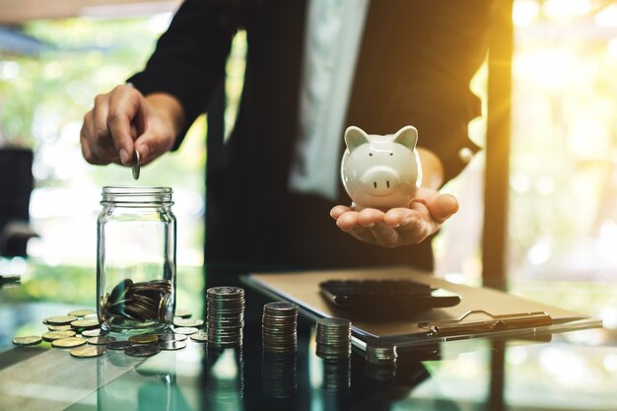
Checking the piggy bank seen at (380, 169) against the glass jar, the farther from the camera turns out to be the glass jar.
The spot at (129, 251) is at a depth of 690 mm.
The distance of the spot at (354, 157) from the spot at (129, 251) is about 218 mm.
